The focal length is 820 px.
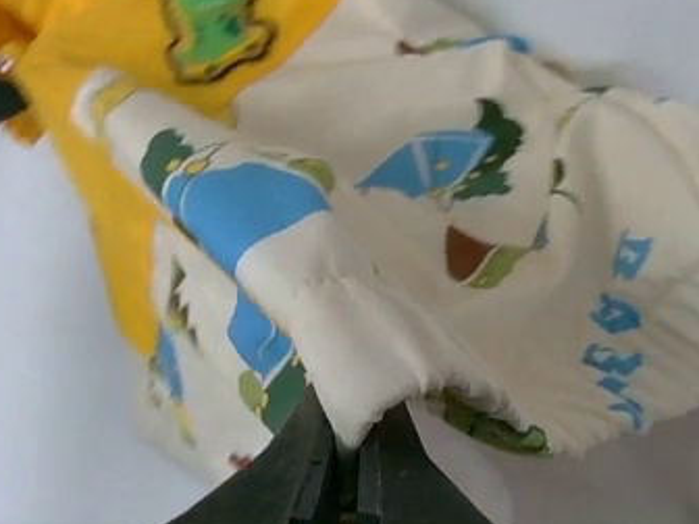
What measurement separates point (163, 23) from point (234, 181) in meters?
0.225

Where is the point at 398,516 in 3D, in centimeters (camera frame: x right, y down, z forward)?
(0.5, 2.7, 8.4)

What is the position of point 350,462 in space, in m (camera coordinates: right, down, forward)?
(0.000, 0.025, 0.102)

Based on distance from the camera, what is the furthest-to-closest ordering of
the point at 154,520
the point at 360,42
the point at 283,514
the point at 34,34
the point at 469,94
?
the point at 154,520 > the point at 34,34 > the point at 360,42 > the point at 469,94 > the point at 283,514

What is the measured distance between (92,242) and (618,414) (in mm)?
448

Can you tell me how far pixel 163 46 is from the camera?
1.178ft

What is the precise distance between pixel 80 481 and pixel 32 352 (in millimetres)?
110

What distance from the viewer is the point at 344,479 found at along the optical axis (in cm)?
9.6

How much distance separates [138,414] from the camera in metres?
0.500

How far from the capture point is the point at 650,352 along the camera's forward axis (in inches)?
7.90

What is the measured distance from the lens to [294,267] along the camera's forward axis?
0.140 metres

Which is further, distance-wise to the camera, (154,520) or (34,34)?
(154,520)

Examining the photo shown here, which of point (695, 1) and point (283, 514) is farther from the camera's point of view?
point (695, 1)

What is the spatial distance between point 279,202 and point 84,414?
0.439 meters

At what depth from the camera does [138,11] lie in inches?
14.49

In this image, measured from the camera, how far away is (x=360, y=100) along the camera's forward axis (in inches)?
12.25

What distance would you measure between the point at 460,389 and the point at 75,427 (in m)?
0.477

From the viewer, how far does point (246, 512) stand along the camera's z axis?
3.37 inches

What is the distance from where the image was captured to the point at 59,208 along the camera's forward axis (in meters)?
0.597

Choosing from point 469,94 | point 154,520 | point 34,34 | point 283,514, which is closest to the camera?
point 283,514

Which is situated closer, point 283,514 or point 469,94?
point 283,514

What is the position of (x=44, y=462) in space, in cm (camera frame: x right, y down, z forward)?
(-21.1, 14.0, 56.9)

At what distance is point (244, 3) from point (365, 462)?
28.6 centimetres
